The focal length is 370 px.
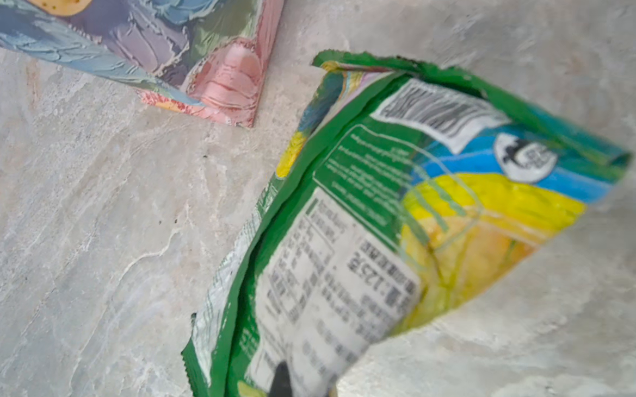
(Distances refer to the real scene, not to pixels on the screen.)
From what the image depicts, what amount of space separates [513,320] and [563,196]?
169 millimetres

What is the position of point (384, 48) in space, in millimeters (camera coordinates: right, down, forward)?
(44, -96, 244)

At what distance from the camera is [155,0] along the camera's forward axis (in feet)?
0.52

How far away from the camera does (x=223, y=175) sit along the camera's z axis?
27.2cm

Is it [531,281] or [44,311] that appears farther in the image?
[44,311]

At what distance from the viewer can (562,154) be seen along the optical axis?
7.1 cm

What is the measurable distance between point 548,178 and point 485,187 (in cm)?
1.1

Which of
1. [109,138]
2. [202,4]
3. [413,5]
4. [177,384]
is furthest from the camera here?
[109,138]

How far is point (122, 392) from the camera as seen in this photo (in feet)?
0.94

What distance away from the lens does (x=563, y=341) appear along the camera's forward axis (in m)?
0.21

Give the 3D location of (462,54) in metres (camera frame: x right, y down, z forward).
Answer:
(0.090, -0.085, 0.229)

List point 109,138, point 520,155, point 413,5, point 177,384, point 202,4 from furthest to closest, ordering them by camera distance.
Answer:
point 109,138, point 177,384, point 413,5, point 202,4, point 520,155

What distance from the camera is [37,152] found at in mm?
334

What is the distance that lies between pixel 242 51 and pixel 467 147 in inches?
7.02

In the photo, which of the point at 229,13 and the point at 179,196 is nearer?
the point at 229,13

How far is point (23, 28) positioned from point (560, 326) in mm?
308

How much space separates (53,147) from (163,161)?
13.0 centimetres

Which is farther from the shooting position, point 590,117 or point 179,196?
point 179,196

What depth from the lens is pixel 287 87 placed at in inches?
10.36

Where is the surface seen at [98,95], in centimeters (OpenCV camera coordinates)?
(-19.7, -8.7, 31.4)

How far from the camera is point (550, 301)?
20.8 centimetres

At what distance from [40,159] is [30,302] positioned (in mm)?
122

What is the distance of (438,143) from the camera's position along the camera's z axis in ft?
0.28
